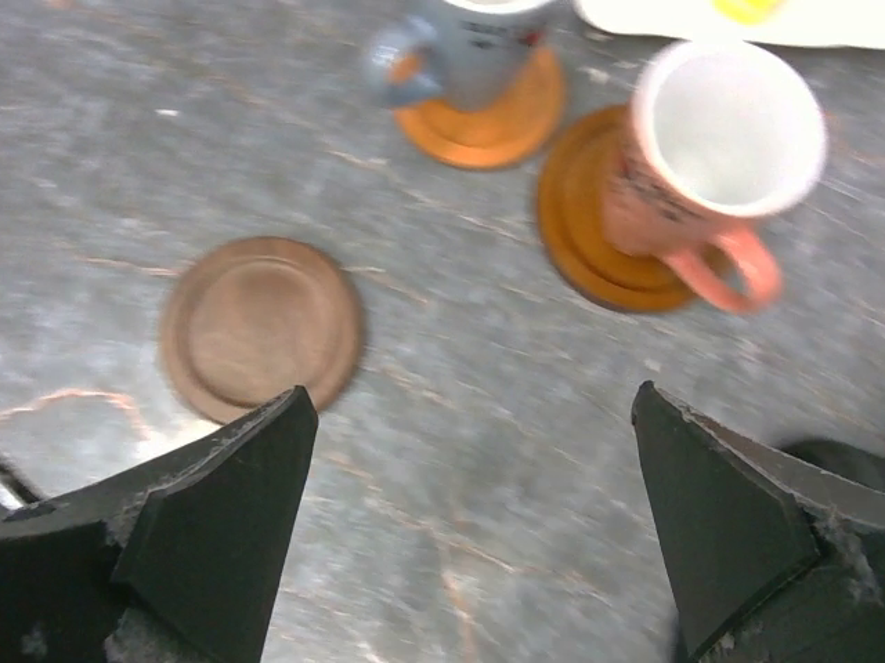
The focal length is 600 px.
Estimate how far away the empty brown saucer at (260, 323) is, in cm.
26.5
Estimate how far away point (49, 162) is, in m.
0.281
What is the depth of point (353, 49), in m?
0.310
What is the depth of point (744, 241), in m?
0.224
